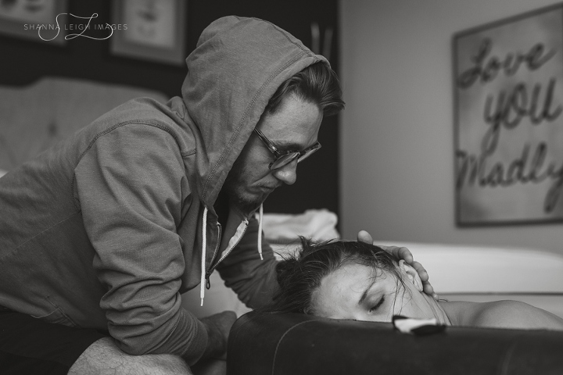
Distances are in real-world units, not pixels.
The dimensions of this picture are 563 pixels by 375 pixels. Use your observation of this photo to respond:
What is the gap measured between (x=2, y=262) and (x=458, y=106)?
10.8ft

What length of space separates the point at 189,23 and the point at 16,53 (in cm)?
117

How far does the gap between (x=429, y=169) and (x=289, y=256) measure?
2753 mm

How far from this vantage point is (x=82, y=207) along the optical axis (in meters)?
1.15

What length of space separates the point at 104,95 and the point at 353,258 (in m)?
2.68

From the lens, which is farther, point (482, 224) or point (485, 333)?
point (482, 224)

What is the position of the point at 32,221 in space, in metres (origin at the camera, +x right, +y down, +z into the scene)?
(-0.57, 0.08, 1.31)

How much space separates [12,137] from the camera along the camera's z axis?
3199 mm

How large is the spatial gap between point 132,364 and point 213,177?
0.42 metres

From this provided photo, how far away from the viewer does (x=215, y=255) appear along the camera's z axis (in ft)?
4.58

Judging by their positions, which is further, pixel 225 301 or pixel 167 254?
pixel 225 301

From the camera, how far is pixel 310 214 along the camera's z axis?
2711mm

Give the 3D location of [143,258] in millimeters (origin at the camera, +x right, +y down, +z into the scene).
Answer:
(-267, 138, 1111)

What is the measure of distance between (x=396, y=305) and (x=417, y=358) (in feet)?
1.35

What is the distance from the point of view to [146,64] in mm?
3826

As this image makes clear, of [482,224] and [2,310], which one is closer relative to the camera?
[2,310]

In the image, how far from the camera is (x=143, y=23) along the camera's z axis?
377 cm

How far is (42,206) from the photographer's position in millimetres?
1298

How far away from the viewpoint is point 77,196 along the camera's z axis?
1.22 m

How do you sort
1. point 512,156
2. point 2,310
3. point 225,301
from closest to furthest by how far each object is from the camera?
point 2,310 → point 225,301 → point 512,156

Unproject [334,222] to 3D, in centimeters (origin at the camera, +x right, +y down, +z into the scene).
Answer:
(25, 16, 267)

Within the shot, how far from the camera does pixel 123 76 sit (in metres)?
3.74

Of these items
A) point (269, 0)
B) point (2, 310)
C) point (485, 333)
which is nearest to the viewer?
point (485, 333)
